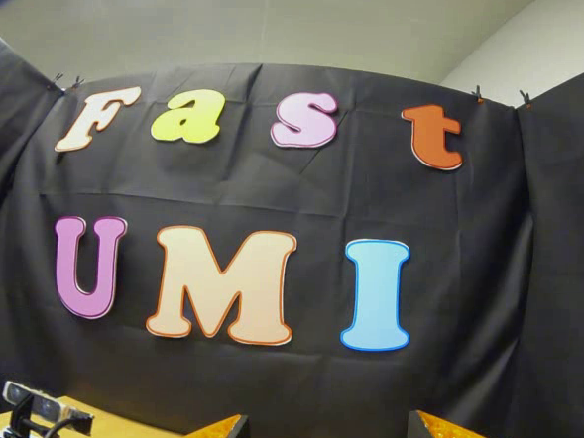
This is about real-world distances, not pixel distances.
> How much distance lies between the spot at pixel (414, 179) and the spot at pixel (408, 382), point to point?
Around 25.5 in.
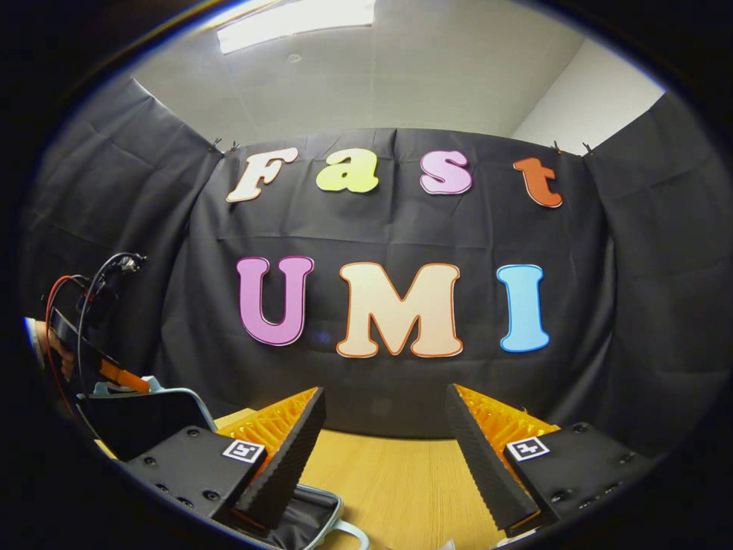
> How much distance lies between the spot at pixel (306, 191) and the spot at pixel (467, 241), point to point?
Around 24.7 in.
